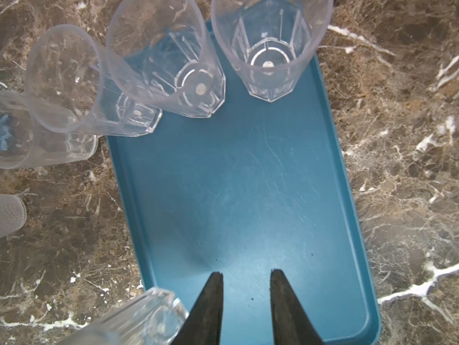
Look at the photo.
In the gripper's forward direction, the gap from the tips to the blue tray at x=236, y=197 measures 5.3 in.
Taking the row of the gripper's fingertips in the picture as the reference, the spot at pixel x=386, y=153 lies above it.
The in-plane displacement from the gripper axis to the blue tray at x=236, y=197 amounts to 0.5 in left and 1.7 in down.
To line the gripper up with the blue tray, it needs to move 0.5 in left.
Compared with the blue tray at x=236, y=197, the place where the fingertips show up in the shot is lower.
